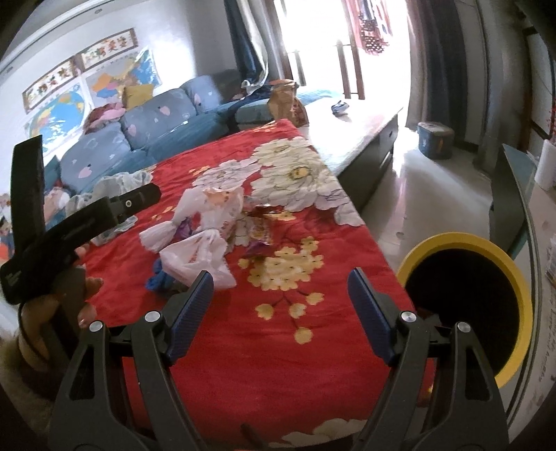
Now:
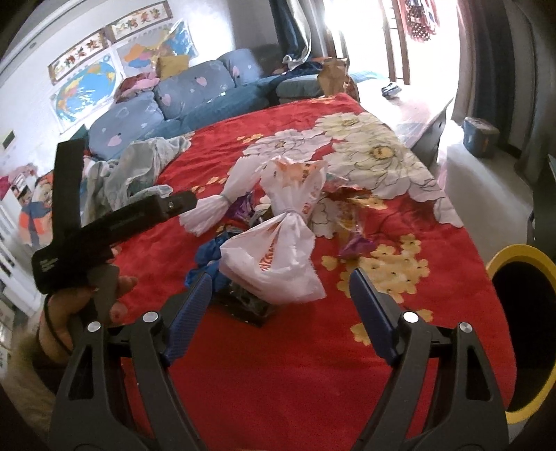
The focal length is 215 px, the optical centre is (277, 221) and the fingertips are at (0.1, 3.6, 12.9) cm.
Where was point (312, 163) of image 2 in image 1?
[231, 191]
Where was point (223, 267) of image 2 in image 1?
[164, 266]
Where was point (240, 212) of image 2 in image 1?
[183, 232]
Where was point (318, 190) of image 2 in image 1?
[236, 210]
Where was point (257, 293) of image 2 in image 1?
[184, 281]
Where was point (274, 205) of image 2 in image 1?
[203, 225]
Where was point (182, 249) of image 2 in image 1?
[144, 264]
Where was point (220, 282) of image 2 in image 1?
[168, 281]
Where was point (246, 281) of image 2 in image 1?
[177, 273]
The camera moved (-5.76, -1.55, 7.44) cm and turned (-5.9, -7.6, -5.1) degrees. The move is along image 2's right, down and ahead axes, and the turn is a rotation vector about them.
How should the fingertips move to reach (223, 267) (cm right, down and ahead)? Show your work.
In image 1: (164, 266)
Lens distortion: too large to triangulate
Estimated depth ≈ 14.0 cm
Right of the camera ≈ -3.7 cm
Down from the camera ≈ 3.1 cm
From the fingertips = (right, down, depth) - fingertips = (-3.7, 3.1, 14.0) - (0.1, 3.6, 12.9) = (-3.8, -0.5, 1.1) cm
If I closed now, would that point be between the fingertips? maybe
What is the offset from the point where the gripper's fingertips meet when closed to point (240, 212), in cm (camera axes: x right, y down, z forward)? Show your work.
In image 1: (183, 232)
Lens distortion: too large to triangulate
Estimated depth ≈ 24.6 cm
Right of the camera = (x - centre x) * depth / focal length = (240 - 277) * 24.6 / 215 = -4.2 cm
Down from the camera = (y - centre y) * depth / focal length = (212 - 221) * 24.6 / 215 = -1.0 cm
From the fingertips = (right, down, depth) - fingertips = (-4.2, -1.0, 24.6) - (0.1, 3.6, 12.9) = (-4.3, -4.6, 11.7) cm
If I closed now, would that point be between the fingertips? no
